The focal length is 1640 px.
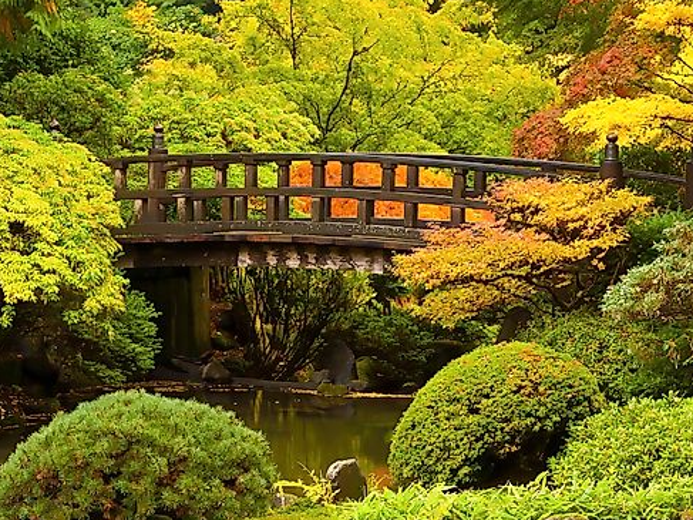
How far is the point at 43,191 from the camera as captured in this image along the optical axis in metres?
18.0

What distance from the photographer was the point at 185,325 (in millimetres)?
23798

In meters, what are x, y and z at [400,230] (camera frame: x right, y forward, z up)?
(0.63, 19.13, 0.35)

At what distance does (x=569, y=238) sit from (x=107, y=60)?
30.3 ft

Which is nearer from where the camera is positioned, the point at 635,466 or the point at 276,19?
the point at 635,466

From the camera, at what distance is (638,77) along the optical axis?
54.4 ft

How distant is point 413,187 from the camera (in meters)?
19.0

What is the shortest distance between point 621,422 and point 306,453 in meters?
5.10

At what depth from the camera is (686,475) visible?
449 inches

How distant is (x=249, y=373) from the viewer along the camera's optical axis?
2297cm

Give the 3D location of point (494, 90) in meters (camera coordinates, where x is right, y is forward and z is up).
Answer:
(1.99, 21.97, 2.28)

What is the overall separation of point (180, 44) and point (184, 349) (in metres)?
4.29

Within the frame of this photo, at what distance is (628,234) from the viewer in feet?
52.1

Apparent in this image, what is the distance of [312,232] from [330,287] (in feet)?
11.6

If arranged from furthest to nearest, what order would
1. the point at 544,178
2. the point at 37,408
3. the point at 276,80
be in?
the point at 276,80 > the point at 37,408 > the point at 544,178

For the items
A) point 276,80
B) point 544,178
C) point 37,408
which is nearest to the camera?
point 544,178

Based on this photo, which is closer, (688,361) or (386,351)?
(688,361)

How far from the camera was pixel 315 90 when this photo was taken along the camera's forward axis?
22969mm

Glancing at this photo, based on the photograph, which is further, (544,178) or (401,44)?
(401,44)

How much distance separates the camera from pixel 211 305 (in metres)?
24.8

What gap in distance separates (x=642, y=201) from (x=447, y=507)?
6189 millimetres

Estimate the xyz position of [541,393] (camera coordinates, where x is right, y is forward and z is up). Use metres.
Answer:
(1.51, 12.58, -1.04)

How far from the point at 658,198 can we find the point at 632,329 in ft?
11.2
